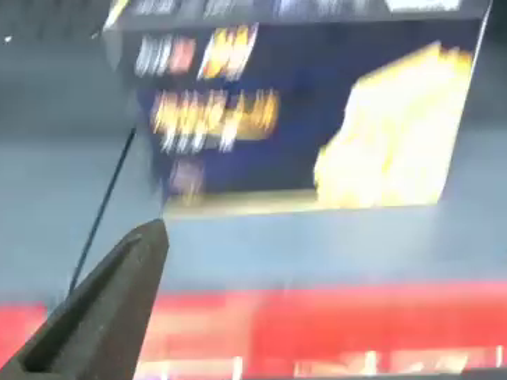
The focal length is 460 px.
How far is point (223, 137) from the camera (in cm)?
22.2
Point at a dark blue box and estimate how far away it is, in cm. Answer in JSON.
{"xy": [302, 119], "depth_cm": 21.8}
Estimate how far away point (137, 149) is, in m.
0.299
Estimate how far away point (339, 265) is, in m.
0.224
